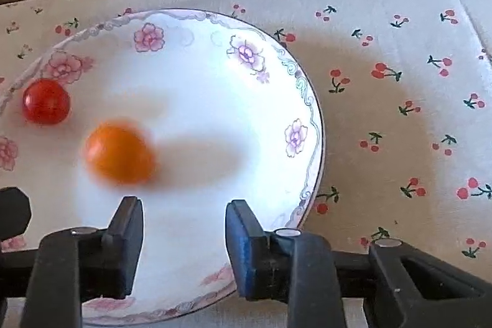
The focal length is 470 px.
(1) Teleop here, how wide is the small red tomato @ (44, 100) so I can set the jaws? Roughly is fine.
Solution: ~28 mm
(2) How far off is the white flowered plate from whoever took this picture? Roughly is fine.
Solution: ~258 mm
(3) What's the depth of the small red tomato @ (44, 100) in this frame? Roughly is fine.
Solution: ~260 mm
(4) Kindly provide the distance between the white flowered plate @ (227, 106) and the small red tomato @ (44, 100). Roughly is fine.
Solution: ~104 mm
